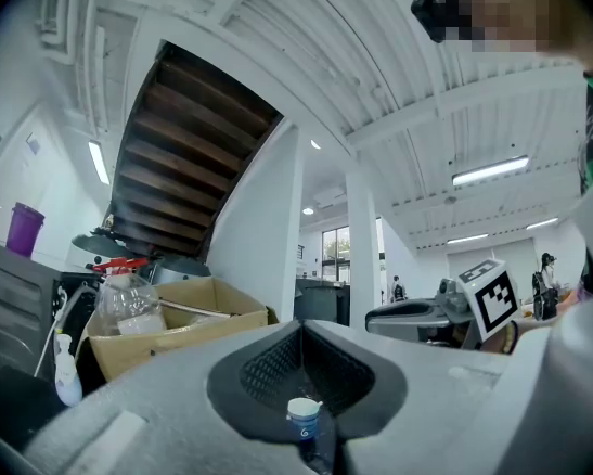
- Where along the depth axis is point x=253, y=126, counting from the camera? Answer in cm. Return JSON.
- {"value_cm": 143.6}
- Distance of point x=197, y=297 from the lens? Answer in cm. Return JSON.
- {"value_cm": 84.8}
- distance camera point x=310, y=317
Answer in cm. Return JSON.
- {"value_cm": 112.9}
